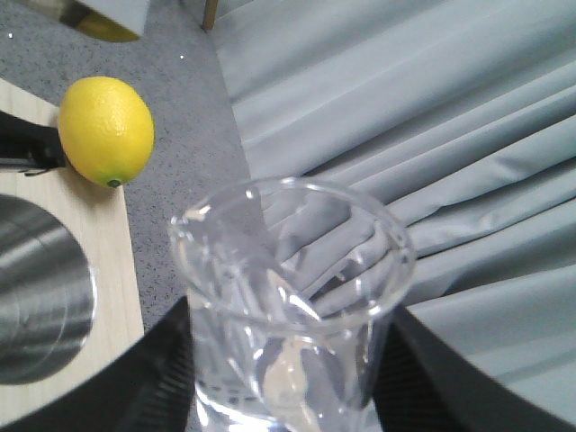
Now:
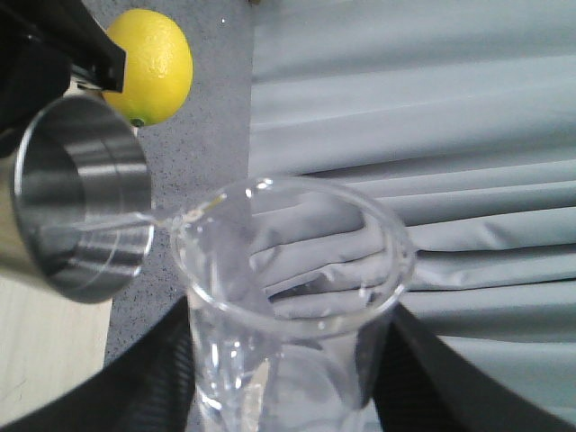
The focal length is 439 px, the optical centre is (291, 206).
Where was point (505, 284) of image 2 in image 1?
[537, 212]
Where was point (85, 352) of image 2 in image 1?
hidden
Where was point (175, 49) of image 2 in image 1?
[125, 104]
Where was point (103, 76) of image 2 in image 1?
[42, 157]
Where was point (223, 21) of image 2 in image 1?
[182, 57]
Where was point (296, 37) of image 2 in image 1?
[258, 45]
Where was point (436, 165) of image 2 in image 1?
[431, 118]
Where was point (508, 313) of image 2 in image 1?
[550, 240]
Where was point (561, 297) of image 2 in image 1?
out of view
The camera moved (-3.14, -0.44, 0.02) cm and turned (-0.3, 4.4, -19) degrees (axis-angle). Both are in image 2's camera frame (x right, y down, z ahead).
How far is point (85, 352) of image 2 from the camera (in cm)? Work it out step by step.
Match in image 1: hidden, so can't triangulate
Estimated depth: about 28.3 cm
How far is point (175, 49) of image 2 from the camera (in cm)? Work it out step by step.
Match in image 1: (125, 104)
Lens distortion: small
With the camera's turn undone = (125, 104) rotated by (0.3, -4.4, 19) degrees = (130, 43)
Disparity in x = 130 - 175 = -45 px
Pixels from centre = 130 - 291 = -161 px
Depth = (focal length * move right - pixels from centre * move ahead) / disparity = (439 * (-3.14) - (-161) * 0.02) / (-45) = (-1378.46 - (-3.22)) / (-45) = -1375.24 / (-45) = 30.6 cm
